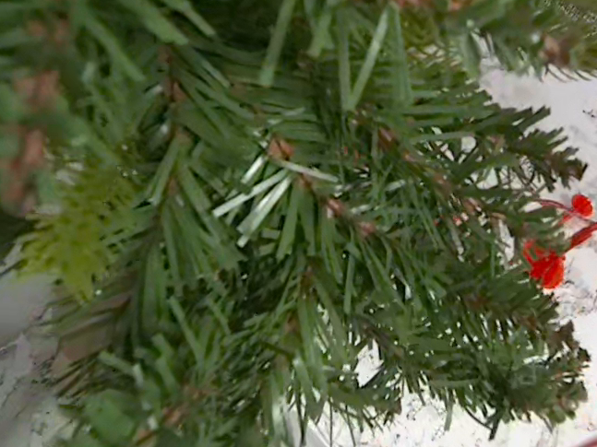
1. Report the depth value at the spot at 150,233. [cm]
approx. 14 cm
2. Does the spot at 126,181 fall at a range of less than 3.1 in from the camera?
no
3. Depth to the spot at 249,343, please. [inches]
approx. 6 in
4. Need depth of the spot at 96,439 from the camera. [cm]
approx. 12 cm
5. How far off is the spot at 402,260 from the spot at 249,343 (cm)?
approx. 4 cm
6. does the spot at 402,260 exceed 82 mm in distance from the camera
yes
